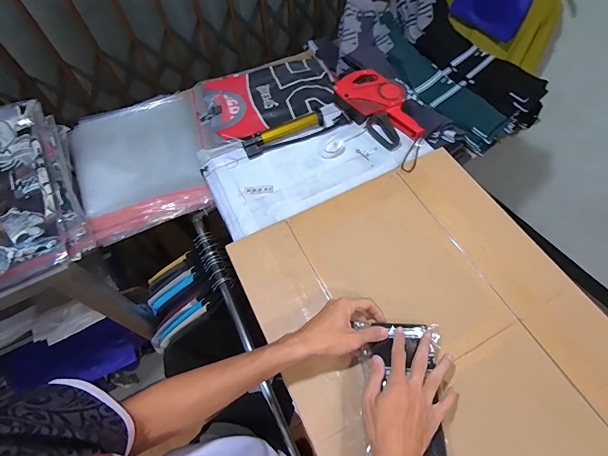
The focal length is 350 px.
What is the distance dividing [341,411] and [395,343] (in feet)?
0.43

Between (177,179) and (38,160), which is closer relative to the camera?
(38,160)

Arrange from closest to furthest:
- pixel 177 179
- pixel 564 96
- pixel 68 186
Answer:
pixel 68 186, pixel 177 179, pixel 564 96

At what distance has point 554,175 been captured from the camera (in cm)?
146.2

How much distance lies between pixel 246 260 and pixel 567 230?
146.5 cm

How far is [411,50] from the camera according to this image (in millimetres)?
1000

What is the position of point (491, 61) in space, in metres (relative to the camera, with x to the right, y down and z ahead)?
(0.506, -0.451, 0.942)

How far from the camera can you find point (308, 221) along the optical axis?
0.68 meters

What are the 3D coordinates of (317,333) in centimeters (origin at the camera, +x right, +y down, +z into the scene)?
(2.0, 15.2, 49.9)

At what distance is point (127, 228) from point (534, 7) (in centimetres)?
138.6

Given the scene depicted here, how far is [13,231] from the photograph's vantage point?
0.54 m

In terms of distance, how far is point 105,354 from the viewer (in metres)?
0.94

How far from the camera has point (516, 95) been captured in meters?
0.87

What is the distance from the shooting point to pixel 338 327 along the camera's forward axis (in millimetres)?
506

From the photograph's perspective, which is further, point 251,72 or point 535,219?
point 535,219

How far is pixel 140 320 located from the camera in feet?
2.77

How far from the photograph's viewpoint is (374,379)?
0.48 metres

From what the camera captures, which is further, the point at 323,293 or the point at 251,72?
the point at 251,72

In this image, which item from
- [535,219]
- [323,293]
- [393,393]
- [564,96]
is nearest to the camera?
[393,393]

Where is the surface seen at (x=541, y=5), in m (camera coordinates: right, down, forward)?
(0.756, -0.707, 1.107)

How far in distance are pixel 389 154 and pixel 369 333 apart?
410 mm

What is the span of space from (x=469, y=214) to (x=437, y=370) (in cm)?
32.6

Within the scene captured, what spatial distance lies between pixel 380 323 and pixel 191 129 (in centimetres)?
69.6
